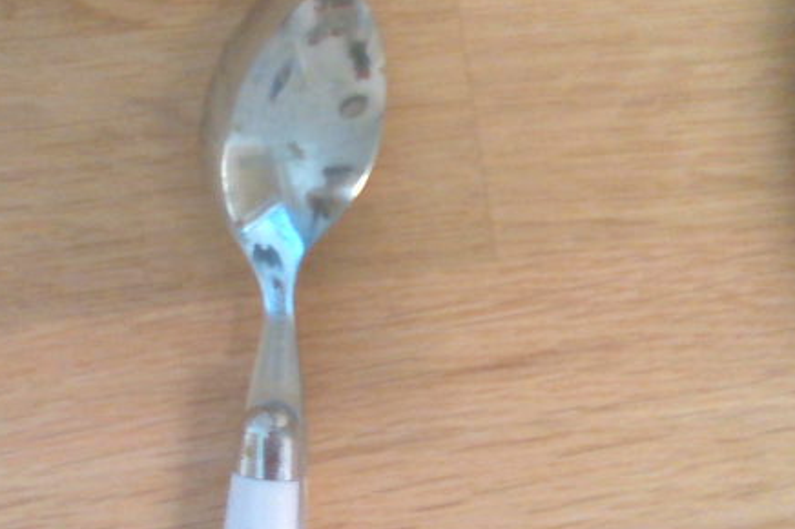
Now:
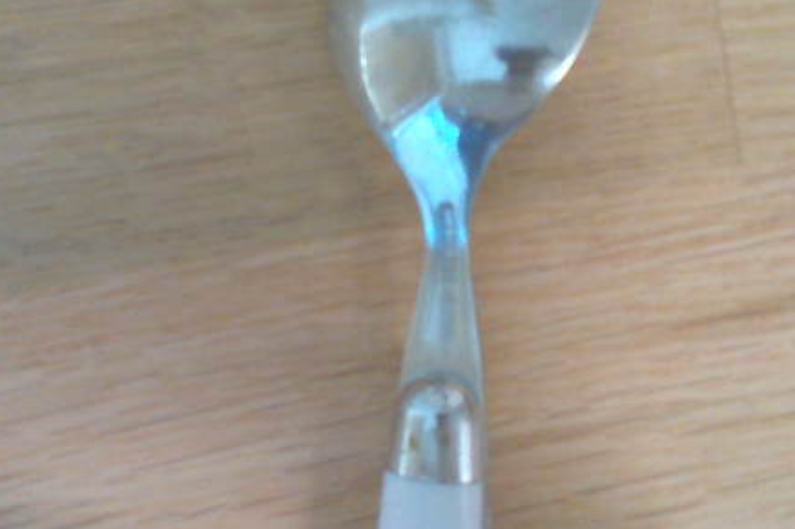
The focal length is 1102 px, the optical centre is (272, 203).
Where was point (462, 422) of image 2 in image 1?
[285, 438]
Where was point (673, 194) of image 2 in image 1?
[448, 278]
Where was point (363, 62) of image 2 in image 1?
[223, 181]
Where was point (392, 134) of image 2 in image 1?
[243, 230]
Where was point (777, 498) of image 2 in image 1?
[516, 500]
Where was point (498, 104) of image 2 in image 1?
[317, 212]
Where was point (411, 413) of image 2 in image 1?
[249, 430]
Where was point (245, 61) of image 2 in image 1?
[144, 173]
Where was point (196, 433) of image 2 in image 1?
[98, 441]
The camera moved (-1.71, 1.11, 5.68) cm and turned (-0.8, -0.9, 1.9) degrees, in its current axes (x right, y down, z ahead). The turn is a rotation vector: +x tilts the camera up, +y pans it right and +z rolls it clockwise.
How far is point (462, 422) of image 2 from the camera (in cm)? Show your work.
In image 1: (285, 438)
Lens distortion: small
Without the rotation = (285, 438) rotated by (0.8, 0.9, -1.9) degrees = (310, 421)
Parallax in x = 310 - 462 = -152 px
Pixels from centre = 310 - 272 = 38 px
Depth = (focal length · move right - pixels from centre · move ahead) / parallax = (1102 · (-1.71) - 38 · 5.68) / (-152) = (-1884.42 - 215.84) / (-152) = -2100.26 / (-152) = 13.8 cm
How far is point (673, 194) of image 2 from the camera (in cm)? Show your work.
In image 1: (448, 278)
Lens distortion: small
Without the rotation = (448, 278) rotated by (0.8, 0.9, -1.9) degrees = (468, 257)
Parallax in x = 468 - 673 = -205 px
Pixels from centre = 468 - 272 = 196 px
Depth = (focal length · move right - pixels from centre · move ahead) / parallax = (1102 · (-1.71) - 196 · 5.68) / (-205) = (-1884.42 - 1113.28) / (-205) = -2997.7 / (-205) = 14.6 cm
